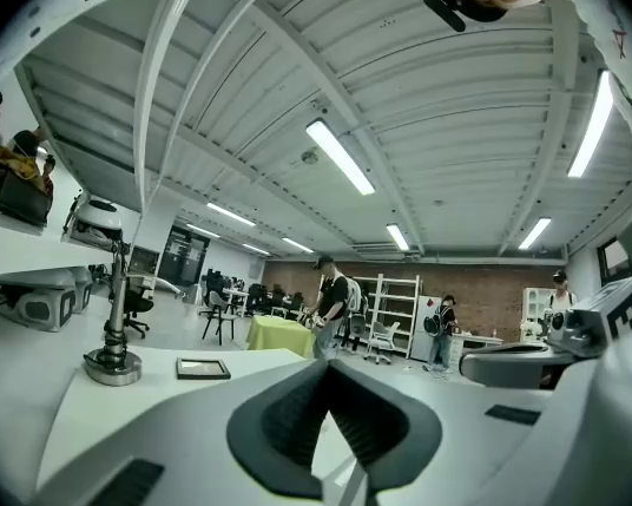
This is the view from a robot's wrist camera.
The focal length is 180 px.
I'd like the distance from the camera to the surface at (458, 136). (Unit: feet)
The depth is 4.5 ft.
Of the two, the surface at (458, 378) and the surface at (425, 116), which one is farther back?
The surface at (458, 378) is further away.
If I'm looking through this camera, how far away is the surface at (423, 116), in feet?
The depth is 4.4 ft.
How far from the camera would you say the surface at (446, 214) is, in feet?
It's about 8.9 ft away.
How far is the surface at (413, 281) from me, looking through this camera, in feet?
Looks like 13.2 ft.
